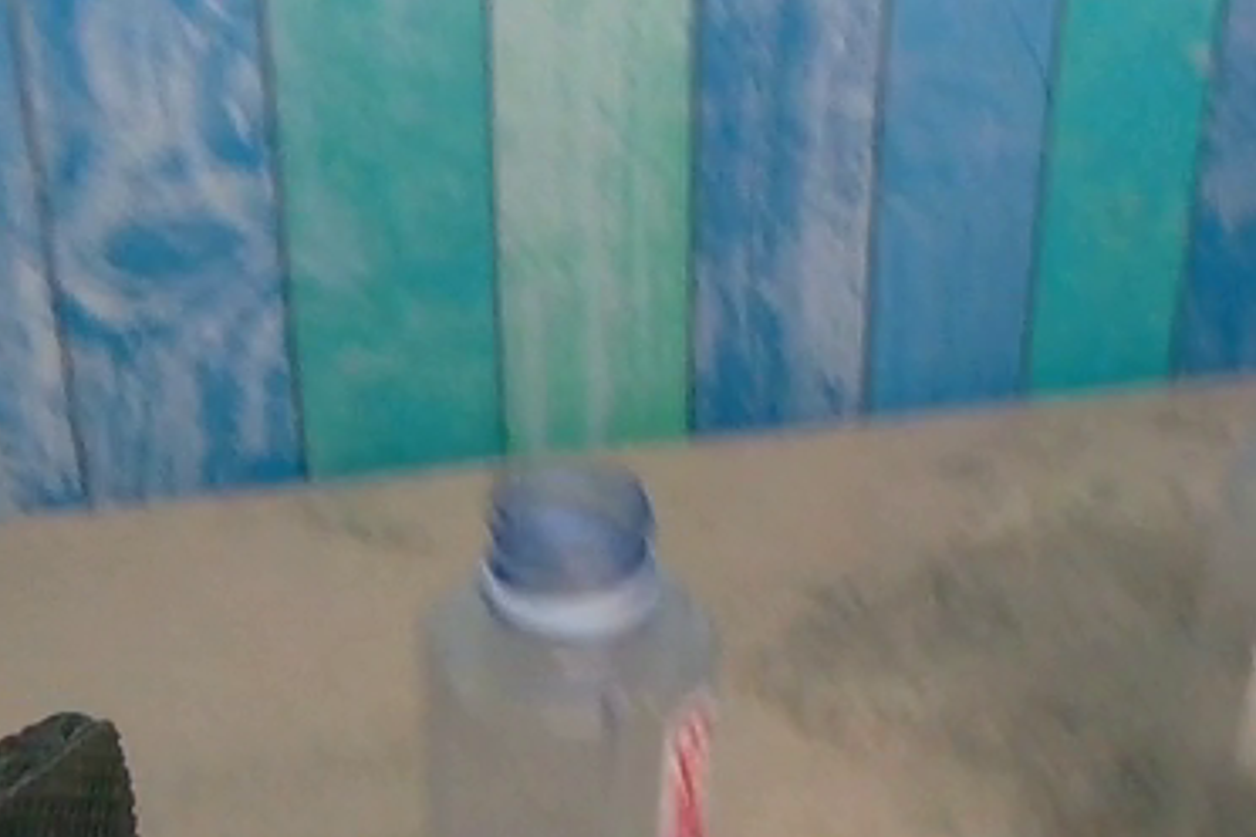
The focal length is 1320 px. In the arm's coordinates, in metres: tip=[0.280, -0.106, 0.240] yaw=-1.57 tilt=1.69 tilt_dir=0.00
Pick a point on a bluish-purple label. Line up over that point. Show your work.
Bluish-purple label: at (683, 821)
Where the gripper would land: below the picture
Error right in the picture ≈ -0.005 m
Error up in the picture ≈ 0.121 m
Picture right, in the arm's axes = (cos(yaw), sin(yaw)) = (cos(-1.57), sin(-1.57)) = (0.001, -1.000)
Picture up, in the arm's axes = (-sin(yaw), cos(yaw)) = (1.000, 0.001)
Move = error right × picture right + error up × picture up = -0.005 × (0.001, -1.000) + 0.121 × (1.000, 0.001) = (0.121, 0.005) m
Target = tip + move = (0.280, -0.106) + (0.121, 0.005) = (0.401, -0.101) m
Length of the move = √(0.121² + 0.005²) = 0.121 m
Lined up already (within 0.02 m)? 0.121 ≥ 0.02, so no
